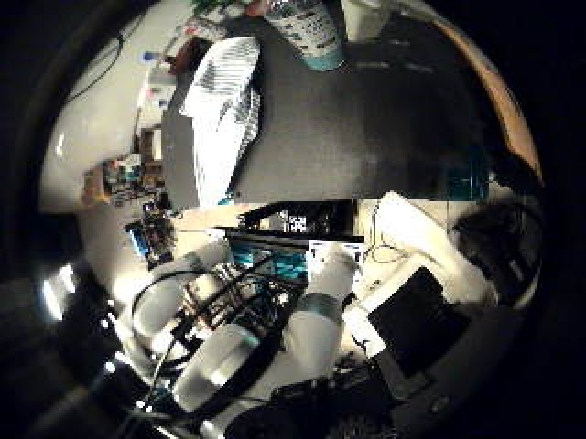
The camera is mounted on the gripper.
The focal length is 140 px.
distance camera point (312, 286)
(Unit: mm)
256 mm
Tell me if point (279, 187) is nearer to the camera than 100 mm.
no
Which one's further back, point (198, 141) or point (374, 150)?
point (198, 141)
